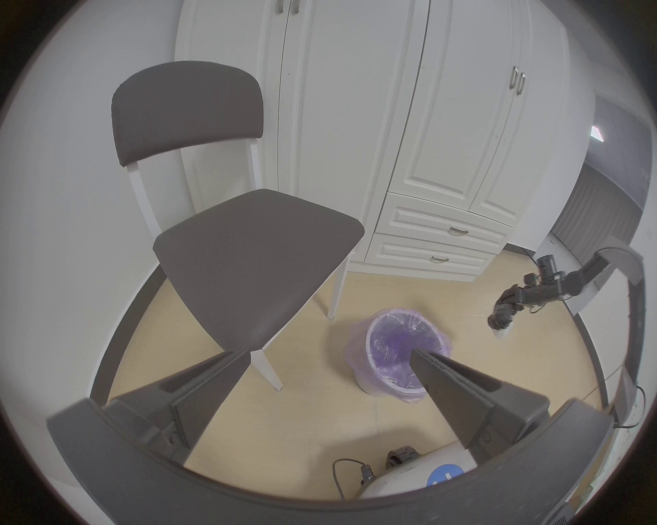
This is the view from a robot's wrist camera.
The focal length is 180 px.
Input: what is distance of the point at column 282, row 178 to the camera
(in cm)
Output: Somewhere near 58.9 centimetres.
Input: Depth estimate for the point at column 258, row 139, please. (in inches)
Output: Roughly 19.4 inches.
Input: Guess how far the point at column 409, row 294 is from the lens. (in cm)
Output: Roughly 85.0 centimetres from the viewpoint.
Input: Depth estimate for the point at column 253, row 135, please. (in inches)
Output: Somewhere near 16.5 inches.
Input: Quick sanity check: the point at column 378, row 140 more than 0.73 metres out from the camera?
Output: no
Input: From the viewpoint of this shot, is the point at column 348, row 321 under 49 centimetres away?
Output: no
